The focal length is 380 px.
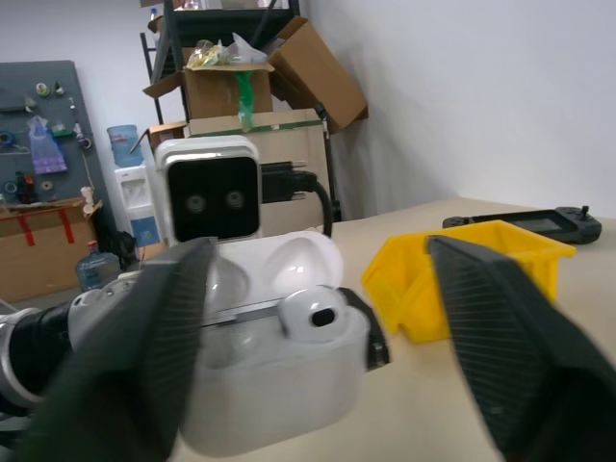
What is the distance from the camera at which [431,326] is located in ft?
1.175

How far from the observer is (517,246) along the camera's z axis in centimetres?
42.5

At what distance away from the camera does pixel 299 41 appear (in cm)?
115.3

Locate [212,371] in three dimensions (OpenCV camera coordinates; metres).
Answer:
(-0.022, 0.034, 0.092)

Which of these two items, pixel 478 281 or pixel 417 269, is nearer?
pixel 478 281

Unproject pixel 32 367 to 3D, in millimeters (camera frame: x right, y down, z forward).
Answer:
(-174, 88, 241)

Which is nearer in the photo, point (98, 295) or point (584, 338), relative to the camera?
point (584, 338)

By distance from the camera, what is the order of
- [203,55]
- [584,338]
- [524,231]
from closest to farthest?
[584,338] < [524,231] < [203,55]

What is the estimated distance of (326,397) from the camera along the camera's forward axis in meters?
0.099

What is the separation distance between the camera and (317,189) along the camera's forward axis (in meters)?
0.201

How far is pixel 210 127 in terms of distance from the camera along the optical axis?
3.413ft

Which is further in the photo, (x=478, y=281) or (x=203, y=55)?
(x=203, y=55)

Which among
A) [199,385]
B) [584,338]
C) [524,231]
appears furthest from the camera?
[524,231]

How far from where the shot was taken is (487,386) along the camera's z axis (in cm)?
7.3

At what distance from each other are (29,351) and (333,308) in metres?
0.239

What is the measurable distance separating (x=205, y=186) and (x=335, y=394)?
109 mm

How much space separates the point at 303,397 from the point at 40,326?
9.02 inches

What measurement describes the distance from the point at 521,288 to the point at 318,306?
50mm

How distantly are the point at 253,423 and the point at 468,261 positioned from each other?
6.4cm

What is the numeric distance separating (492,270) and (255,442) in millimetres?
70

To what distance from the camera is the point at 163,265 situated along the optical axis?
78 mm

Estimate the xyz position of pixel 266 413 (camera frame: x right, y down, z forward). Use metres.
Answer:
(-0.009, 0.045, 0.093)

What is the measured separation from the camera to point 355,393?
4.23 inches
